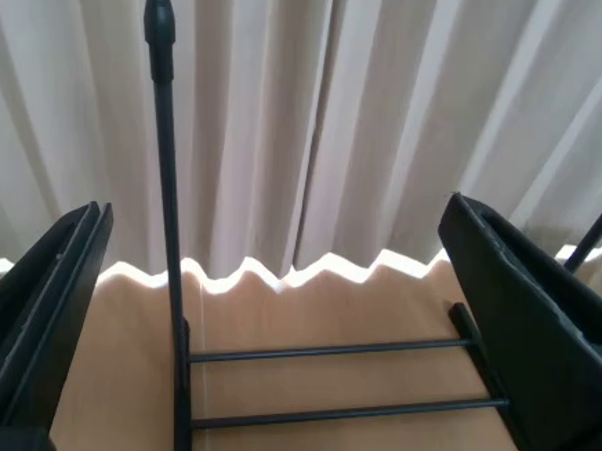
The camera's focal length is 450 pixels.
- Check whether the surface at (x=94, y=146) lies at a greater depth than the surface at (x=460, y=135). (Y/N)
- N
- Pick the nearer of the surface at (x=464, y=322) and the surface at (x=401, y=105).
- the surface at (x=401, y=105)
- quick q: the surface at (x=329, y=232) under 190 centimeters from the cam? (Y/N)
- Y
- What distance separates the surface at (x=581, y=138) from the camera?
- 124.3 centimeters
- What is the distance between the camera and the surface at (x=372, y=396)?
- 109.9 centimeters
